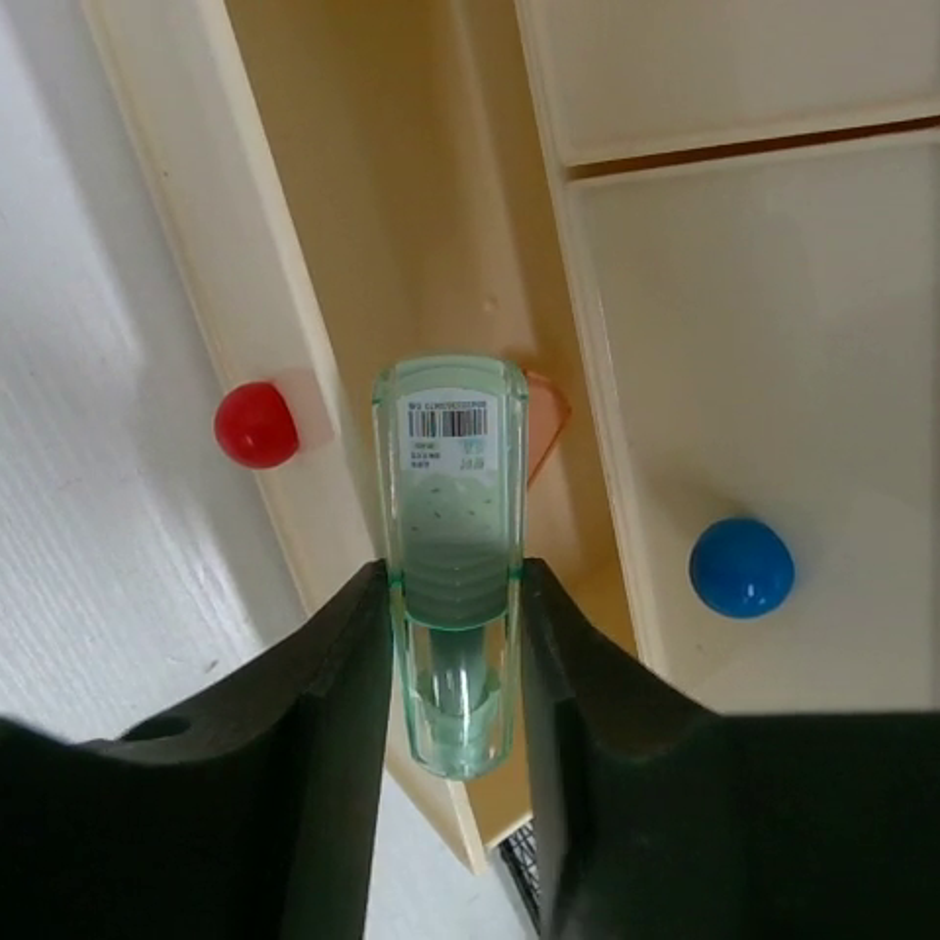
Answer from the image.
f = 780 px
the blue knob at (x=741, y=568) width ... 0.7 in
3D distance between the red knob at (x=259, y=425) and the blue knob at (x=741, y=568) ... 3.9 in
